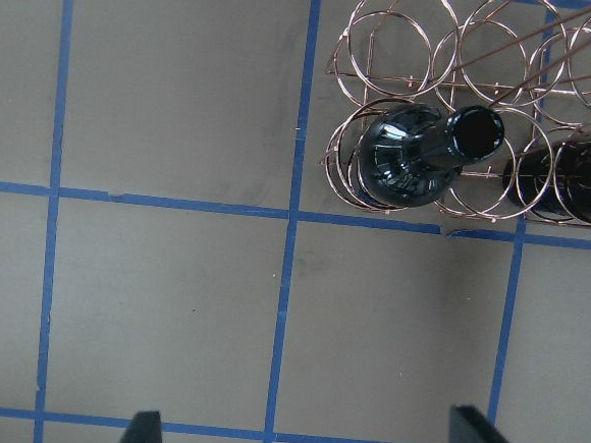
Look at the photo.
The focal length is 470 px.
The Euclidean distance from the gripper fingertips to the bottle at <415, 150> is 7.3 inches.
